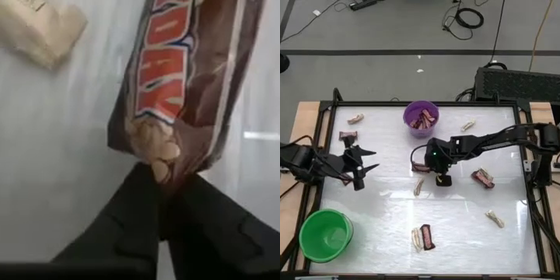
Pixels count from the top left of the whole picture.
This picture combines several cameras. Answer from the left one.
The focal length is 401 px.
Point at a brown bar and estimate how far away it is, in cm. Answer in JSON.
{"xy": [195, 49], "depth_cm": 9.7}
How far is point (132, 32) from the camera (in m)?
0.133
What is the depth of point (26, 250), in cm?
12.4
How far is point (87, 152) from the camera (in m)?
0.128
